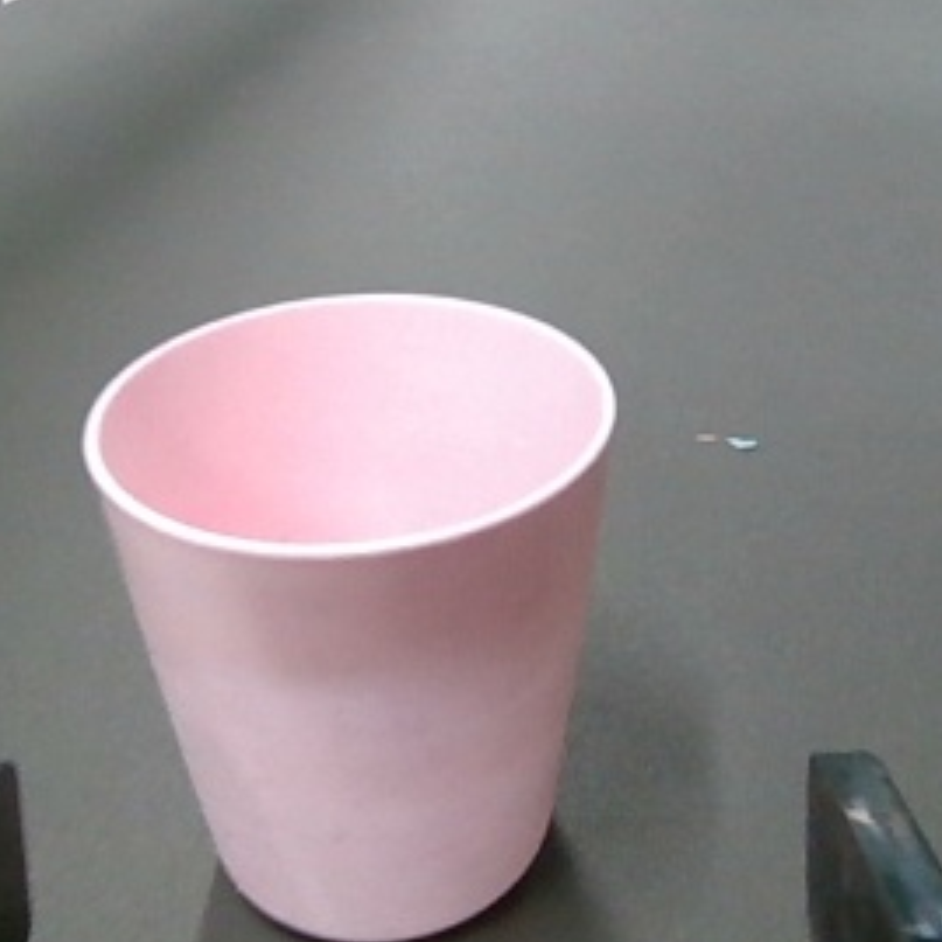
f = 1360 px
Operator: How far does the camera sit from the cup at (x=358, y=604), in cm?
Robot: The cup at (x=358, y=604) sits about 16.6 cm away.
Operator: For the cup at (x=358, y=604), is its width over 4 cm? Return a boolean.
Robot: true
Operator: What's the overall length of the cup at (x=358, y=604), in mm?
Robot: Probably 99 mm.
